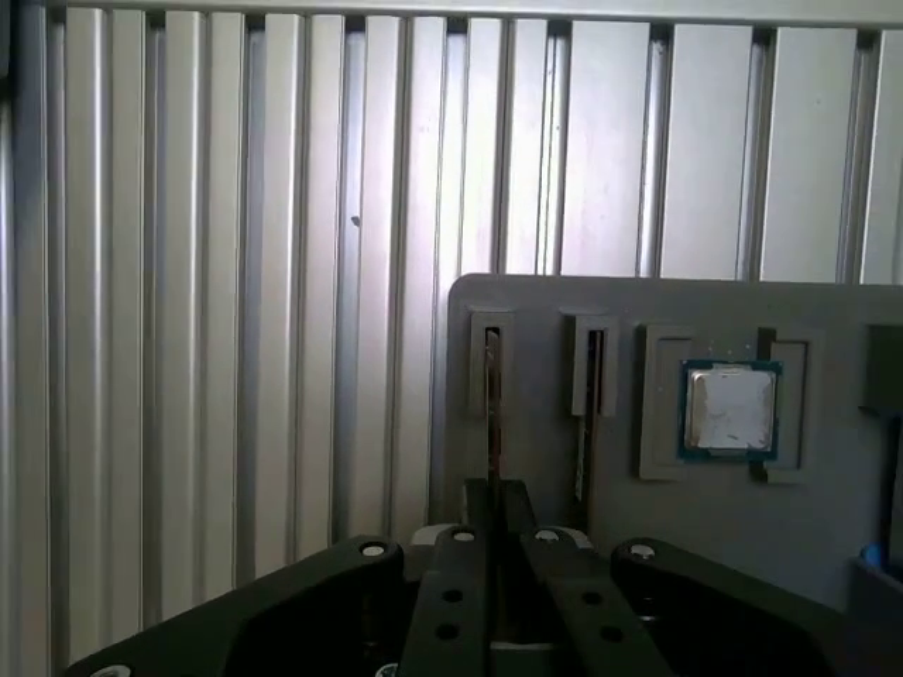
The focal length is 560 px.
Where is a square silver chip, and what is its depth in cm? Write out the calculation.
Pixel: (731, 398)
Edges: (727, 453), (733, 365)
Span in pixels = √((733 − 727)² + (453 − 365)²) = 88 px
Actual span ≈ 3.2 cm
Depth = focal length × actual span / span in pixels = 560 × 3.2 / 88 = 20.4 cm
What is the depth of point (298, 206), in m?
0.220
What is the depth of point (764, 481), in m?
0.211
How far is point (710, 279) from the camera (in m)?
0.213
